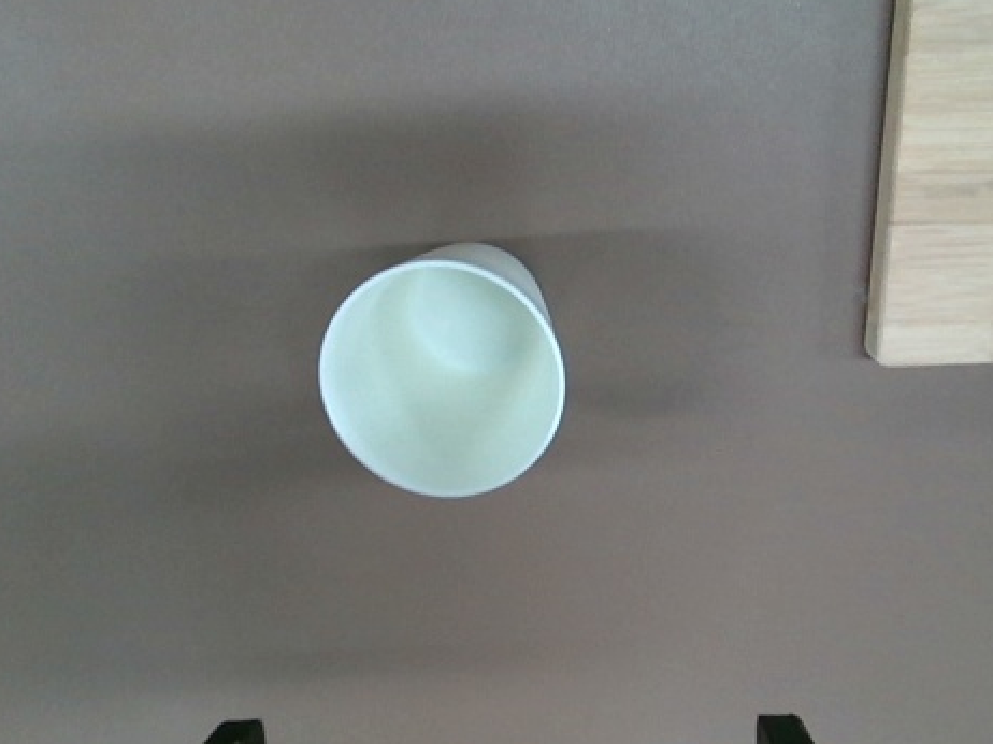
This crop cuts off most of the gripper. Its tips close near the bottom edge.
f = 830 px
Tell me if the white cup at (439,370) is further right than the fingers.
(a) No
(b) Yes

(a)

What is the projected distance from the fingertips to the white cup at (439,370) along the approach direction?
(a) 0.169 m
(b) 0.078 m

(a)

